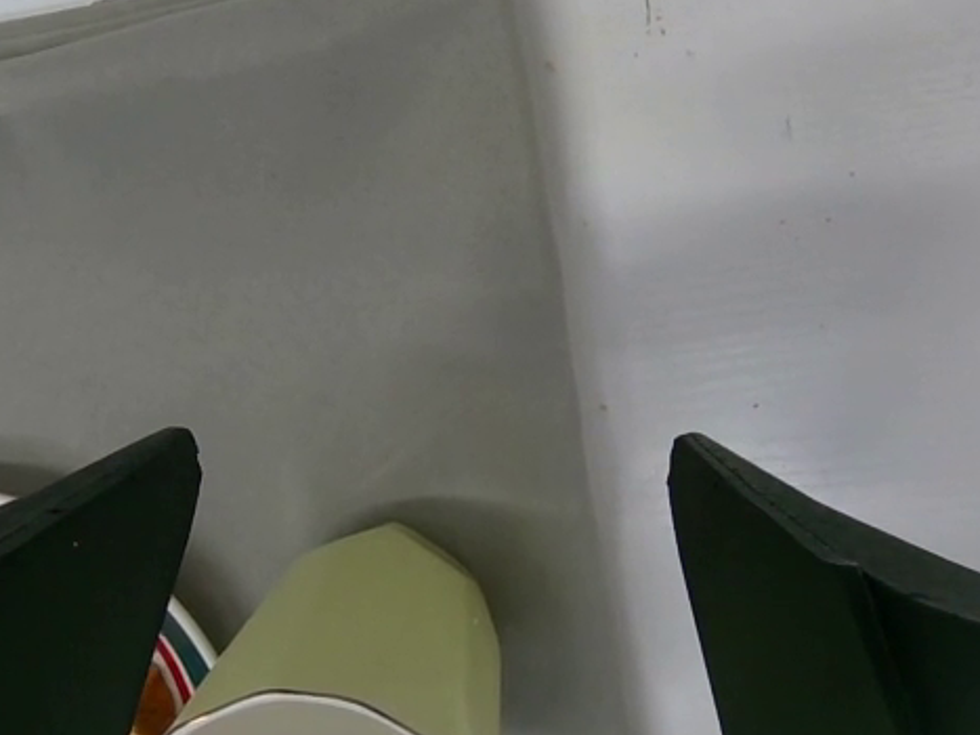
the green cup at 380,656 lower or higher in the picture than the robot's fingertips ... lower
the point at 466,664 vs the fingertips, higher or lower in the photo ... lower
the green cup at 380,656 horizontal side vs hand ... left
